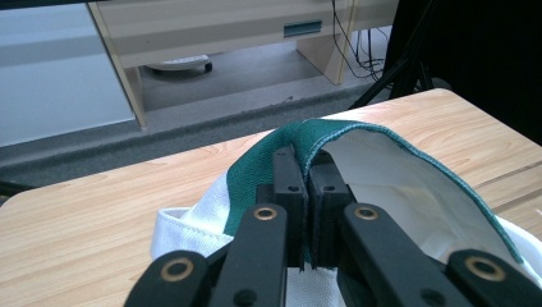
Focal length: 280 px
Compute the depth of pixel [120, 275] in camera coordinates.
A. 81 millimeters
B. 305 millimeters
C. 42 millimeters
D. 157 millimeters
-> B. 305 millimeters
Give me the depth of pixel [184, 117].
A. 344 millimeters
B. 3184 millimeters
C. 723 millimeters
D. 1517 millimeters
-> D. 1517 millimeters
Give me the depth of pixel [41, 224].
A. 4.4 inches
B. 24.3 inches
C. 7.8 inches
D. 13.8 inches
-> D. 13.8 inches
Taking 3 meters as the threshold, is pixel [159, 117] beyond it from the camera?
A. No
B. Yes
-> A. No
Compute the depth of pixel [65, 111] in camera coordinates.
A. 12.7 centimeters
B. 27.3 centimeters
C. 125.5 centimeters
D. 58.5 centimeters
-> C. 125.5 centimeters
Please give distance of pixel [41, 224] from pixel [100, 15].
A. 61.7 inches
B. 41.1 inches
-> B. 41.1 inches
